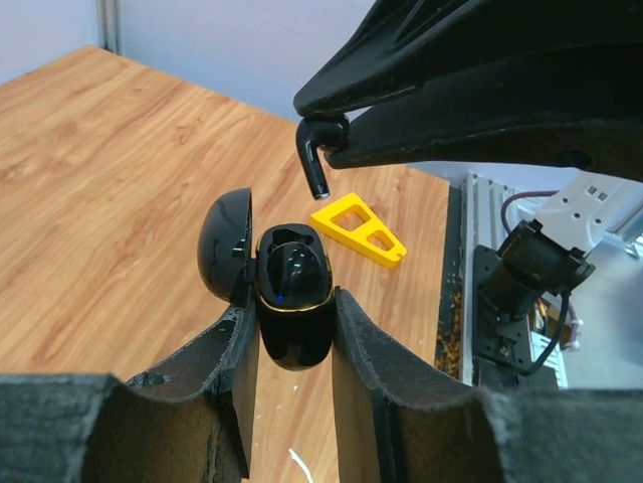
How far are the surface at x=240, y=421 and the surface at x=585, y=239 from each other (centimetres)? 46.0 cm
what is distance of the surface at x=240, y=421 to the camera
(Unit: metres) 0.088 m
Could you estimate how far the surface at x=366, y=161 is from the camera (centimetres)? 14.7 cm
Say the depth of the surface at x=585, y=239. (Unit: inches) 17.7 in
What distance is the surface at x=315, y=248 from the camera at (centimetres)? 13.0 cm
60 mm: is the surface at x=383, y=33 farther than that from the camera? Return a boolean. true
